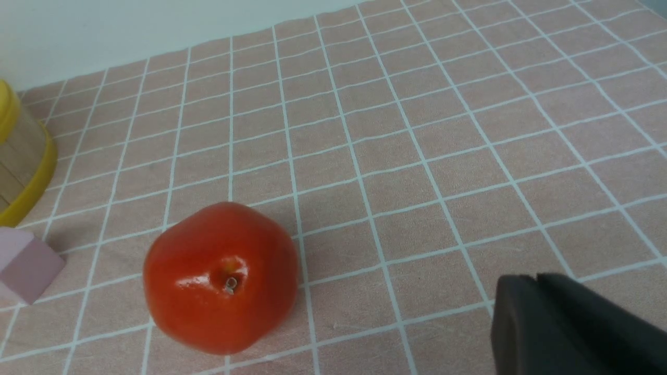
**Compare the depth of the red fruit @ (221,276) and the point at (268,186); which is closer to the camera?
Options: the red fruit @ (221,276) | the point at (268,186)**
the red fruit @ (221,276)

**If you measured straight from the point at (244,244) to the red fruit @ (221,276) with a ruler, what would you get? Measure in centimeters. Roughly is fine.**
2 cm

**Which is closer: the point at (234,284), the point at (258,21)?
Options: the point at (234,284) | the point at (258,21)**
the point at (234,284)

